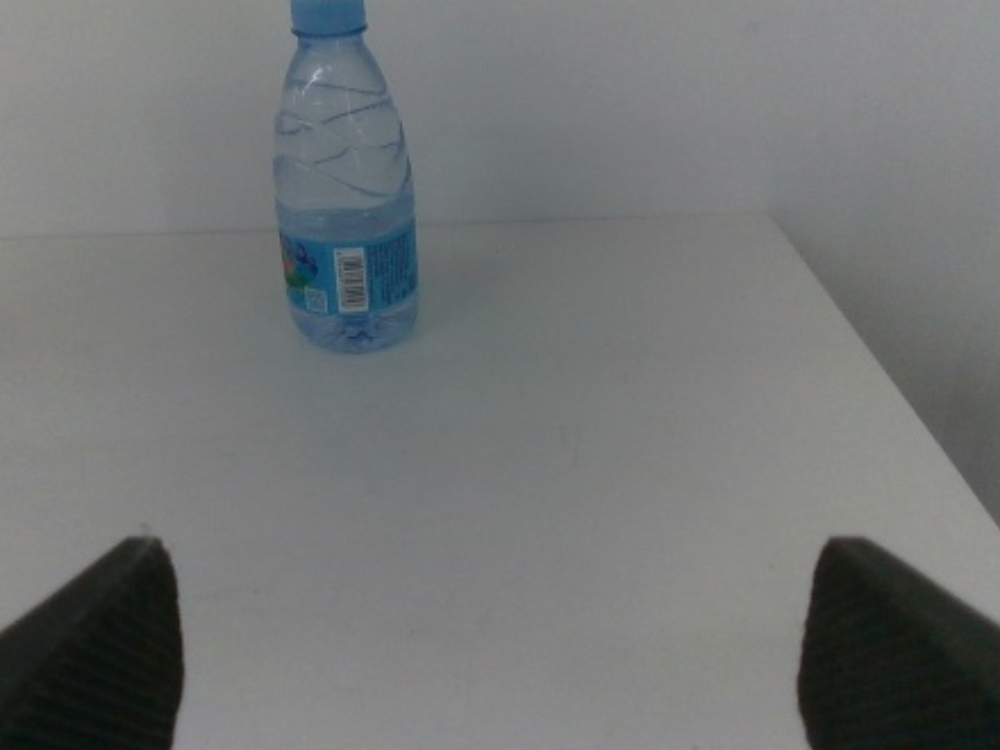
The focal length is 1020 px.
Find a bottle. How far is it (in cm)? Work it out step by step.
Location: (339, 167)
Edge pixels: (273, 174), (407, 164)
Apparent size = √((407 - 273)² + (174 - 164)²) = 134 px
True size ≈ 6.2 cm
Depth = focal length × true size / apparent size = 1020 × 6.2 / 134 = 47.2 cm
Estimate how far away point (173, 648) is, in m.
0.116
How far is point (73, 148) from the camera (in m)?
0.612
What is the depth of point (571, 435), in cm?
43.9
